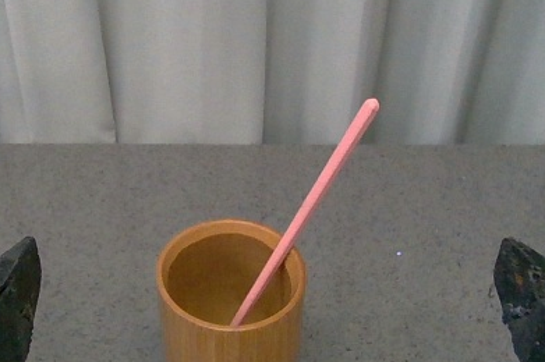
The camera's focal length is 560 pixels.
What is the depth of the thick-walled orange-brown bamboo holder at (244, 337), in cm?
29.9
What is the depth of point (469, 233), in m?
0.505
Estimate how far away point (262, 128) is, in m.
0.642
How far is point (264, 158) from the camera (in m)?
0.609
